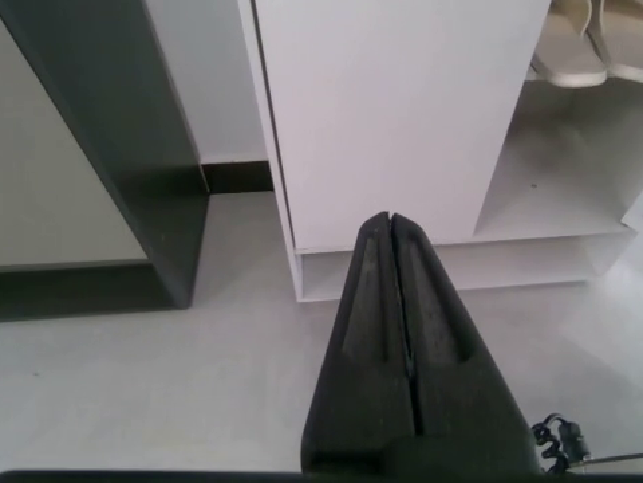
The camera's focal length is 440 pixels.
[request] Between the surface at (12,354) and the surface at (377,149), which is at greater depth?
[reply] surface at (12,354)
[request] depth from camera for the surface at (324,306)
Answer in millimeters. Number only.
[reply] 540
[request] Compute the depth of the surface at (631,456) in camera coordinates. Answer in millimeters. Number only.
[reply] 410
